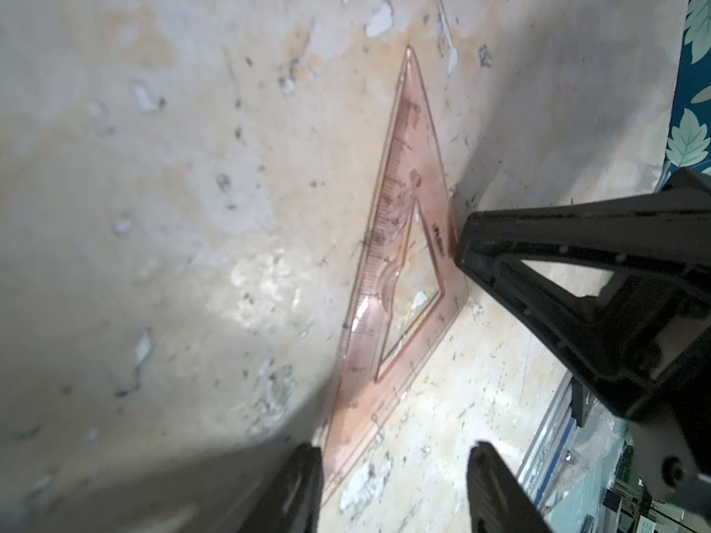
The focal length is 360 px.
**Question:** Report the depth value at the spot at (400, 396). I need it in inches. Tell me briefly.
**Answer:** Maybe 4.8 in.

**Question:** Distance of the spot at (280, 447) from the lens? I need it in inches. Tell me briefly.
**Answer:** Around 3.7 in.

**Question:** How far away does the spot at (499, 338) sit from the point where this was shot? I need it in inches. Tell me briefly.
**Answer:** Somewhere near 6.7 in.

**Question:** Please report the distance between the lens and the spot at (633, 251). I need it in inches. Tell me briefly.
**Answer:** Roughly 3.6 in.

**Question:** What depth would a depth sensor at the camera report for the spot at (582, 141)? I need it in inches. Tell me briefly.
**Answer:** About 7.8 in.

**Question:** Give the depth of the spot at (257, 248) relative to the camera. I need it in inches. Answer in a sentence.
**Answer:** The depth is 3.1 in.

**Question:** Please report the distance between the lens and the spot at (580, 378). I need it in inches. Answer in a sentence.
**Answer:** Its depth is about 4.6 in.

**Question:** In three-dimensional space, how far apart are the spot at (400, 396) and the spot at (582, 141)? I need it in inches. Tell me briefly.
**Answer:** About 7.1 in, straight-line.

